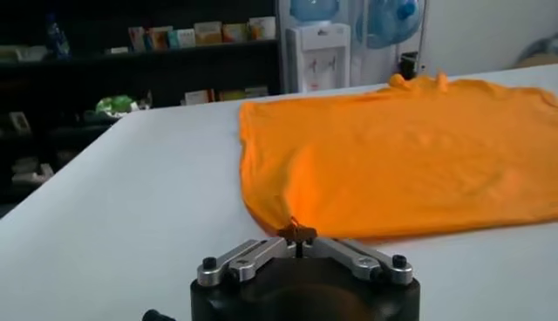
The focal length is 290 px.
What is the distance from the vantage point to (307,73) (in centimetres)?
157.6

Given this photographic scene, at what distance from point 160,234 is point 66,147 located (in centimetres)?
215.3

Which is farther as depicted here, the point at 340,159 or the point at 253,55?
the point at 253,55

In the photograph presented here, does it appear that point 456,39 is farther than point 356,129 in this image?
Yes

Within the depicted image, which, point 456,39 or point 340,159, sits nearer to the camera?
point 340,159

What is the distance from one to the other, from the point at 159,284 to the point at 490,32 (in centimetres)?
254.2

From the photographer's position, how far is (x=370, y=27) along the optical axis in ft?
5.128

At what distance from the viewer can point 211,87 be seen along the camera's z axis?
187.6 cm

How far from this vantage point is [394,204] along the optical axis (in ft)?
0.931

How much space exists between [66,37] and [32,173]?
923mm

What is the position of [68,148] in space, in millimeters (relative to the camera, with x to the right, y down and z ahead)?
(-1461, -99, 1943)

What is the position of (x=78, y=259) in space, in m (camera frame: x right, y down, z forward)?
(-0.181, 0.086, 0.253)

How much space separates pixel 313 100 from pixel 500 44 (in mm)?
2189

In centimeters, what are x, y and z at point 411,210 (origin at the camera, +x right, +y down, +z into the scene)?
(12.5, 4.5, 27.3)

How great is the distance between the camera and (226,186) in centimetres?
34.2

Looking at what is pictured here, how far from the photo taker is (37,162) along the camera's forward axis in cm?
192.6

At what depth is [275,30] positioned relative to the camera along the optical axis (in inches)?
61.48

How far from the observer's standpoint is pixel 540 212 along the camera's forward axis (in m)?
0.255

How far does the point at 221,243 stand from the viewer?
10.09 inches

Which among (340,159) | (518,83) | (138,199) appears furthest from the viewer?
(518,83)

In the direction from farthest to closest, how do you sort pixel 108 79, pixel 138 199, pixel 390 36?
1. pixel 108 79
2. pixel 390 36
3. pixel 138 199

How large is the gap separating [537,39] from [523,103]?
2.231 metres

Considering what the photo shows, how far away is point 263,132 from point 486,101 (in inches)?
16.17
